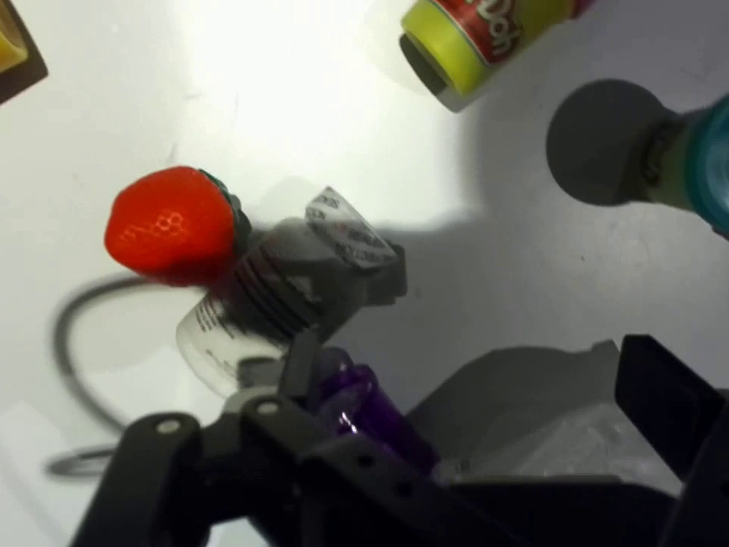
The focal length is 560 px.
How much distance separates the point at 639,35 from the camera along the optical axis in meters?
0.232

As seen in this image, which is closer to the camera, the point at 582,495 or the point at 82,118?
the point at 582,495

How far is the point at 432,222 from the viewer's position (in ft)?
0.802

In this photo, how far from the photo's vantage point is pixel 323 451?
3.69 inches

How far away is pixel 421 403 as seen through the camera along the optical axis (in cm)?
26.2

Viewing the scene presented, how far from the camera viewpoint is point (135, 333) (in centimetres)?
24.9

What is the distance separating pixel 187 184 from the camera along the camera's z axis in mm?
192

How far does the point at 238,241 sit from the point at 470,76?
4.42 inches

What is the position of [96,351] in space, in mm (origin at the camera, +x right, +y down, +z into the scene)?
(-120, 35, 250)

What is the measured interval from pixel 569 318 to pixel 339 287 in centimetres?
12.1

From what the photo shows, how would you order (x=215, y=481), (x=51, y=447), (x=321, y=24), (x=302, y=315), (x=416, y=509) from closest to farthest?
(x=416, y=509) < (x=215, y=481) < (x=302, y=315) < (x=321, y=24) < (x=51, y=447)

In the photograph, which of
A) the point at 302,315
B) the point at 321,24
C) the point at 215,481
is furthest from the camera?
the point at 321,24

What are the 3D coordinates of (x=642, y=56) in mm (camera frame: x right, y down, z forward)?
(117, -91, 234)

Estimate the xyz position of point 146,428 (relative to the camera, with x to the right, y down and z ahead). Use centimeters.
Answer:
(-4.1, 2.9, 10.6)

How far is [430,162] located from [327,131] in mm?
45

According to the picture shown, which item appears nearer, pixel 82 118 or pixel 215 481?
pixel 215 481

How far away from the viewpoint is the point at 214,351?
0.199 m

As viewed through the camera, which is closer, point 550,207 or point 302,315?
point 302,315

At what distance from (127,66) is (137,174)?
0.043 metres

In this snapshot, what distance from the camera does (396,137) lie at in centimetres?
23.6

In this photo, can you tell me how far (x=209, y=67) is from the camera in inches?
8.92

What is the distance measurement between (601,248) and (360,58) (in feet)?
0.441

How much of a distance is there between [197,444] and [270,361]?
0.092m
